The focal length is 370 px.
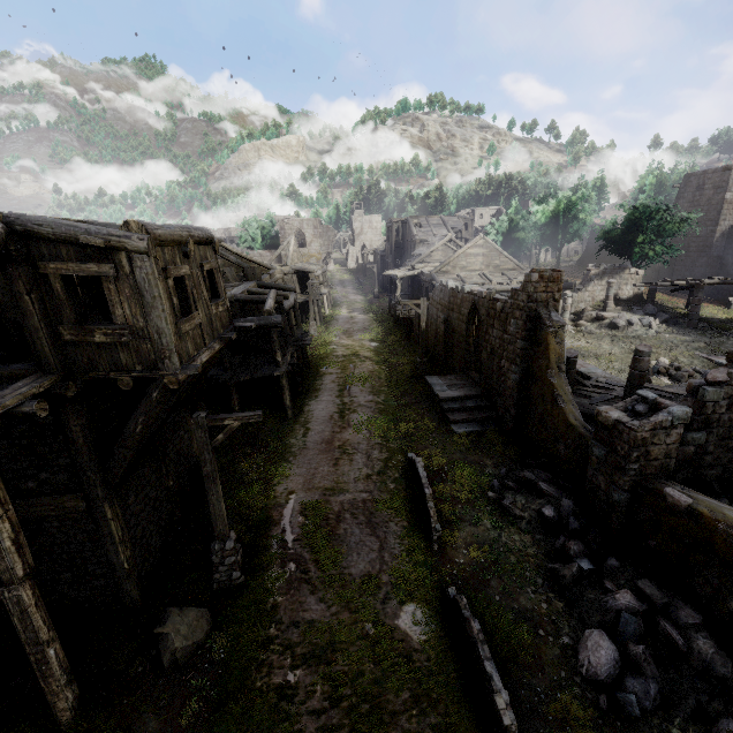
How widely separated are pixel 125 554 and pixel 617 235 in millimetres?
37165

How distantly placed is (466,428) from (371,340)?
15484 millimetres

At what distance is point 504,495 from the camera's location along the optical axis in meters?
12.3

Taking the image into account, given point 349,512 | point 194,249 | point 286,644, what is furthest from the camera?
point 349,512

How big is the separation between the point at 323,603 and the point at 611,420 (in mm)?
8740

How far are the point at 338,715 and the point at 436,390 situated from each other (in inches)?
531

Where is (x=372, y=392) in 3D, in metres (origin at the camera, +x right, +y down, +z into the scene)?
(0.34, 1.40, 19.89)

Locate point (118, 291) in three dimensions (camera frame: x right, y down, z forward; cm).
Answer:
(-487, -148, 725)

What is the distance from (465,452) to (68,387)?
12774 mm

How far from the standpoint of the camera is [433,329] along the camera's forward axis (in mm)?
25510

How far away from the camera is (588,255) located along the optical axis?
44962mm

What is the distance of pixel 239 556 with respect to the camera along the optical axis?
9932 millimetres

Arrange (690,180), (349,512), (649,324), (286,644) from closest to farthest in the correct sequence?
1. (286,644)
2. (349,512)
3. (649,324)
4. (690,180)

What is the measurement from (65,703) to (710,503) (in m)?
13.8

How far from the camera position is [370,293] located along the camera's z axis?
59.0 meters

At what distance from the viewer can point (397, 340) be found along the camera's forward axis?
3069 cm

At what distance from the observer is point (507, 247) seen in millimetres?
43025

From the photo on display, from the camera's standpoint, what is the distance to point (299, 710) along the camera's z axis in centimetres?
701

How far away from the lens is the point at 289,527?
36.8 ft

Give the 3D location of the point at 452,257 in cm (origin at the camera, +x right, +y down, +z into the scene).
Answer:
(742, -942, 3190)

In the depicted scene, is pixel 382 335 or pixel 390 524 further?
pixel 382 335

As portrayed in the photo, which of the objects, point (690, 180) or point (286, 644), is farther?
point (690, 180)
